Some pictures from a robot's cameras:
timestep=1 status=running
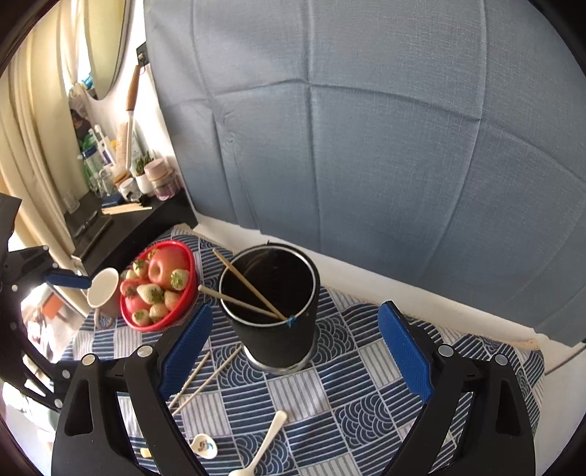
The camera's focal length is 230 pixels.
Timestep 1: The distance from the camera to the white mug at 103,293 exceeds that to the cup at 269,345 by thirteen centimetres.
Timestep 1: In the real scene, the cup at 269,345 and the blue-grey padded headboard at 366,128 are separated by twenty-seven centimetres, point to point.
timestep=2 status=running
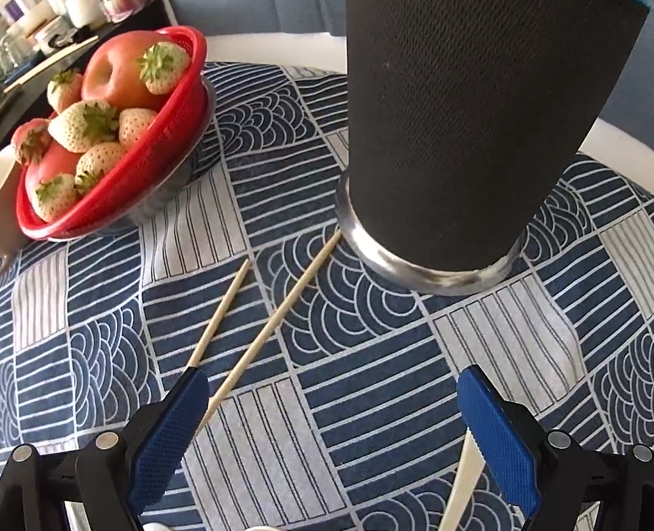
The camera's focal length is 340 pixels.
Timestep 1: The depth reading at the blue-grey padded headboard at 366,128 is twenty-three centimetres.
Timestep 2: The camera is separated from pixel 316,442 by fifteen centimetres.
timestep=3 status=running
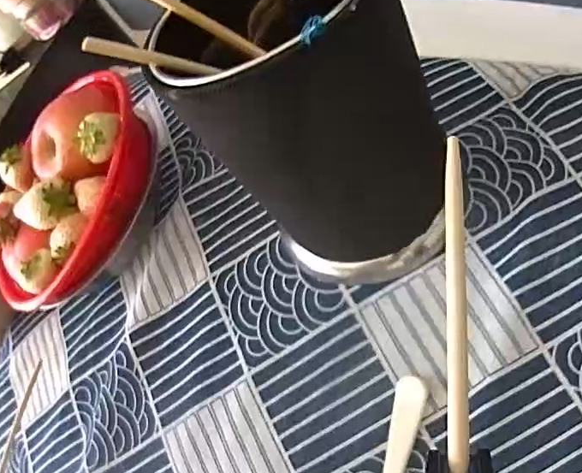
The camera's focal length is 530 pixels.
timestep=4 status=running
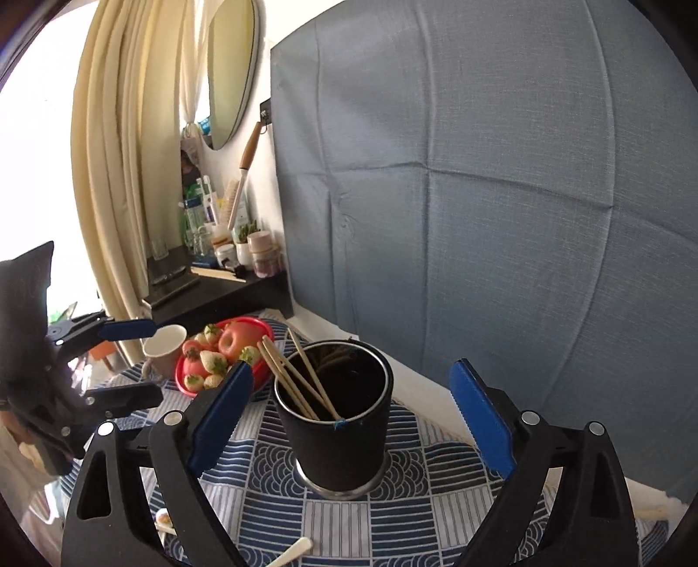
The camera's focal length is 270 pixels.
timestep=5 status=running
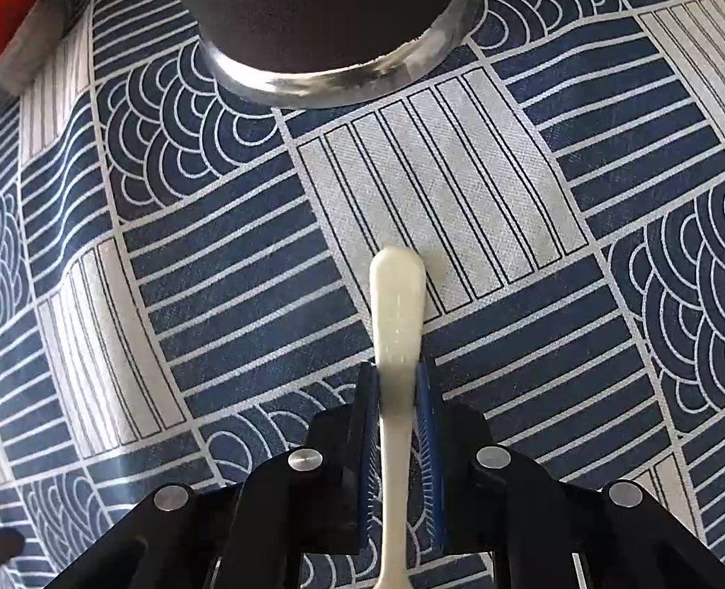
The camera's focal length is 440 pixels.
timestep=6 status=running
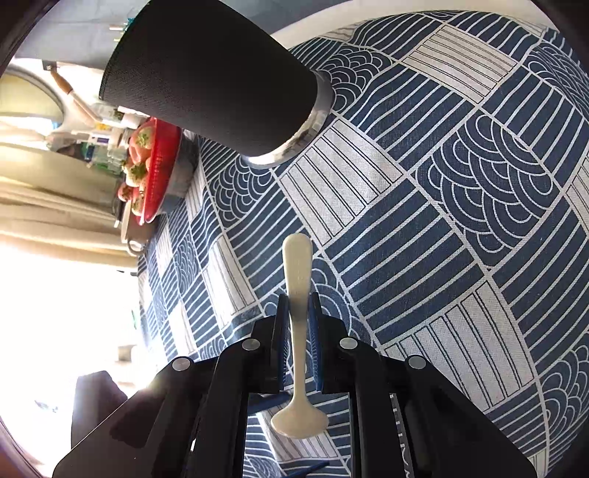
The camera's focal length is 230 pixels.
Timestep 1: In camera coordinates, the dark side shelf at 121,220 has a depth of forty-nine centimetres.
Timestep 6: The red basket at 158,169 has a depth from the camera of twenty-four centimetres.
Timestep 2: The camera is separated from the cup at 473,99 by eight centimetres.
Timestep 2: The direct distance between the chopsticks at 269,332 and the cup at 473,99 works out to fourteen centimetres.
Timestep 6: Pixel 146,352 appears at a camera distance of forty-two centimetres.
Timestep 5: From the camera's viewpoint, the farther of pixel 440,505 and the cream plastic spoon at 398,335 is the cream plastic spoon at 398,335.
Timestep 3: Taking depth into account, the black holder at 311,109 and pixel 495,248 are fourteen centimetres apart.
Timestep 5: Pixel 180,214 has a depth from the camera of fifteen centimetres.
